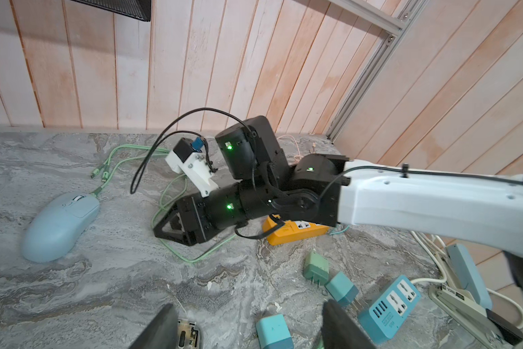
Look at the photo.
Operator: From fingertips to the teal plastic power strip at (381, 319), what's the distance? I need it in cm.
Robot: 40.4
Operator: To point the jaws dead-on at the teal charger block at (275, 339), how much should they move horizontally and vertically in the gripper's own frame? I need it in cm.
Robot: 3.4 to the right; 23.3 down
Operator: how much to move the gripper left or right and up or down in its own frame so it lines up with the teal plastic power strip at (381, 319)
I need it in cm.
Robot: 22.3 to the right; 28.3 down
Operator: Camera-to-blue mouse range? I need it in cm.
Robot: 29.9
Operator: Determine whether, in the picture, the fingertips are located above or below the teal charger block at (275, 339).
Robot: above
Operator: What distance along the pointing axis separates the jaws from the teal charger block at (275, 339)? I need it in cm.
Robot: 12.4
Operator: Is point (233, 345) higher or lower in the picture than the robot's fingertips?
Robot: lower
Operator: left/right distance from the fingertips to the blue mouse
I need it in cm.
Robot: 25.8 to the left
